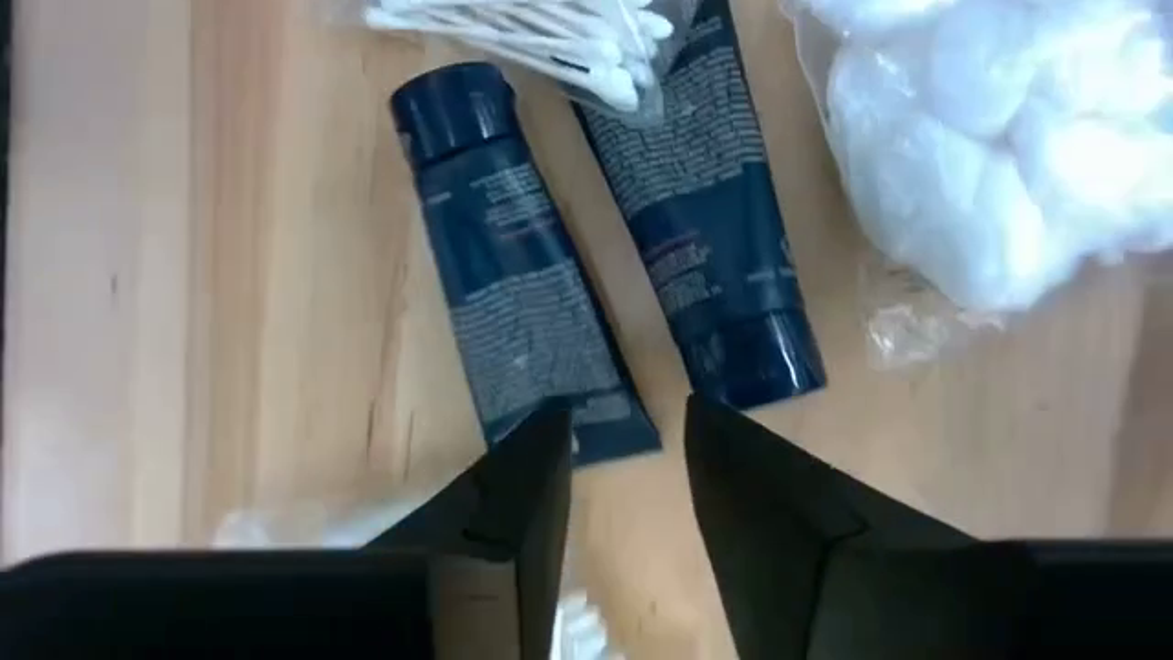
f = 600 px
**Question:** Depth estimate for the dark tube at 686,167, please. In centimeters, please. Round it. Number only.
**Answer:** 13

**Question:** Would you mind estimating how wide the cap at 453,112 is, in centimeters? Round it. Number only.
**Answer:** 2

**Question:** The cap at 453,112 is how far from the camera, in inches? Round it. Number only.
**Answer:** 5

